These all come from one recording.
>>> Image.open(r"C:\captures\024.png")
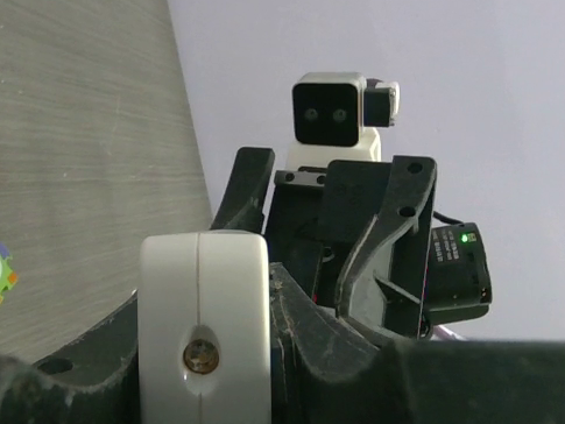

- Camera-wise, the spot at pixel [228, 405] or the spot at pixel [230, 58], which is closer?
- The spot at pixel [228, 405]
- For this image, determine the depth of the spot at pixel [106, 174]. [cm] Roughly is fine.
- 57 centimeters
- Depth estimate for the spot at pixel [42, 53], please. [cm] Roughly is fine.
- 50 centimeters
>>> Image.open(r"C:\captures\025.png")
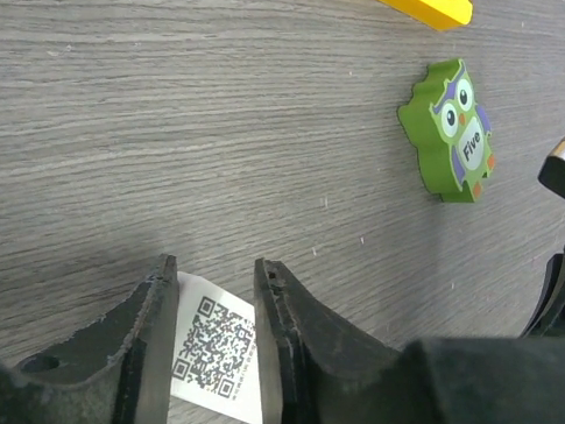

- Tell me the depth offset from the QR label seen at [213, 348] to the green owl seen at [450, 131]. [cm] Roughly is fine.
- 11 centimeters
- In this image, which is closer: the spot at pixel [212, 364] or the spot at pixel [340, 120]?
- The spot at pixel [212, 364]
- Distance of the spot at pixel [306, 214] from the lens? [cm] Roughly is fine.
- 22 centimeters
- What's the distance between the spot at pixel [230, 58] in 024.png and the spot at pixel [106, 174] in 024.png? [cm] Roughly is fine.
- 40 centimeters
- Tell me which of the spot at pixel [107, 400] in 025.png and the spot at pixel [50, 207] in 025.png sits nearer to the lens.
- The spot at pixel [107, 400] in 025.png
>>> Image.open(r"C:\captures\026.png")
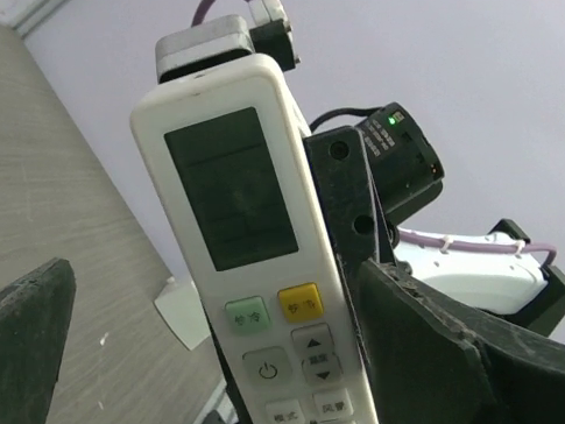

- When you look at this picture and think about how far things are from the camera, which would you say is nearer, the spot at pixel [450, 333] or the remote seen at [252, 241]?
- The spot at pixel [450, 333]
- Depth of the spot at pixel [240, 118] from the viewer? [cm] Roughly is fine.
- 11 centimeters
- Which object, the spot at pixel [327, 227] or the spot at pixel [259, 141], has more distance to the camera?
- The spot at pixel [327, 227]
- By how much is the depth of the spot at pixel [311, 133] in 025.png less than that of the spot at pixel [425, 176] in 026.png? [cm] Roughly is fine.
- 8 centimeters
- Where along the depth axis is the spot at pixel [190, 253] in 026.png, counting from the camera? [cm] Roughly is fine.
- 12 centimeters
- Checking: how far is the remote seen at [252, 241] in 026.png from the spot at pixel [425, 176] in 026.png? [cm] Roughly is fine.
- 20 centimeters
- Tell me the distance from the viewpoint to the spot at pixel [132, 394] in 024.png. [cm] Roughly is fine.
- 6 centimeters
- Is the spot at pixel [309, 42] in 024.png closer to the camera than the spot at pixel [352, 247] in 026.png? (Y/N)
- N
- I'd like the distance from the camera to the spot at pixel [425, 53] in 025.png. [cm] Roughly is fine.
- 29 centimeters
